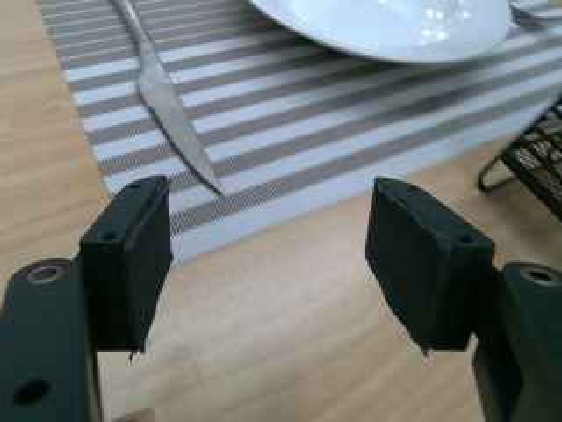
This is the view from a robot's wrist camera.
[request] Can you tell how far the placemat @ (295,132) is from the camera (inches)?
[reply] 9.0 inches
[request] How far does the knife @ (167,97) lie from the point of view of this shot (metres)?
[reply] 0.224 metres
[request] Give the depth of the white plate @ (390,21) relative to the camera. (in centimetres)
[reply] 30.7 centimetres
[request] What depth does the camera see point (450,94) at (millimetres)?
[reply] 278 millimetres
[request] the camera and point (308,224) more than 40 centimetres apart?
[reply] No
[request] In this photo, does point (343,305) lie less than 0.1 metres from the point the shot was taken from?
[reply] No
